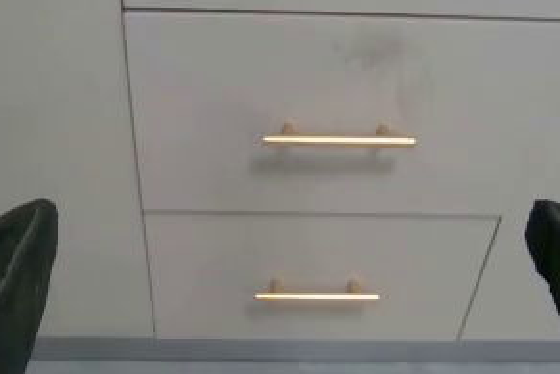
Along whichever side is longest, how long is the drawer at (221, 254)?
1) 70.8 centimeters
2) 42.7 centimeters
2)
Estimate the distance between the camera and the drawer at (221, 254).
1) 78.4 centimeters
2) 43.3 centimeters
1)
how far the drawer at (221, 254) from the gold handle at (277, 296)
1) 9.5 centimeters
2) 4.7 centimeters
1)
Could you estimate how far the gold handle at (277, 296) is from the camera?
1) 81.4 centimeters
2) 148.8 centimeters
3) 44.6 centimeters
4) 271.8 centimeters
1)
